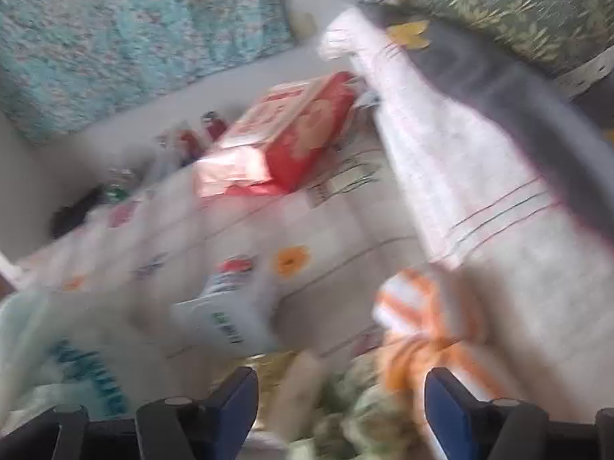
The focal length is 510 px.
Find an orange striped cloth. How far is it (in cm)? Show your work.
Position in the image: (431, 315)
Endpoints: (389, 391), (484, 317)
Size in pixels = √((484 - 389)² + (391 - 317)²) = 120 px
Physical size ≈ 5.6 cm
Depth = focal length × physical size / size in pixels = 510 × 5.6 / 120 = 23.8 cm
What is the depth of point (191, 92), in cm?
179.8
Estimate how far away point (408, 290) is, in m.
0.246
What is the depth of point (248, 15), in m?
1.624
